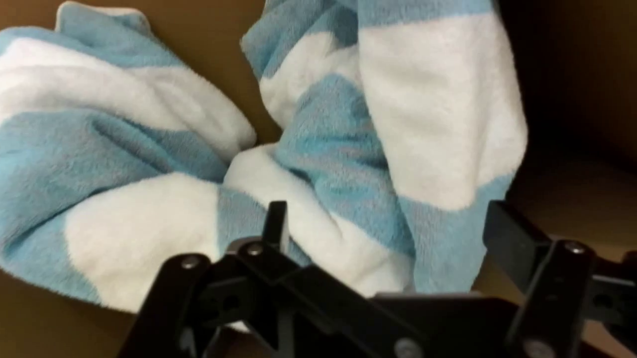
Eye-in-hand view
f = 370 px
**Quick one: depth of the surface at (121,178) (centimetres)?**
26.0 cm.

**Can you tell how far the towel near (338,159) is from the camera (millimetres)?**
Looks like 248 mm.

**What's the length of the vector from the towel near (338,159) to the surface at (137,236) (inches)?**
I'd say 5.7 in.

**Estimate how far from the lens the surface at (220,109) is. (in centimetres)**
Approximately 34.5 cm.

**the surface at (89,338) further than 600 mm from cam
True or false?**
False

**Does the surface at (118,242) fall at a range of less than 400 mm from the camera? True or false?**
True

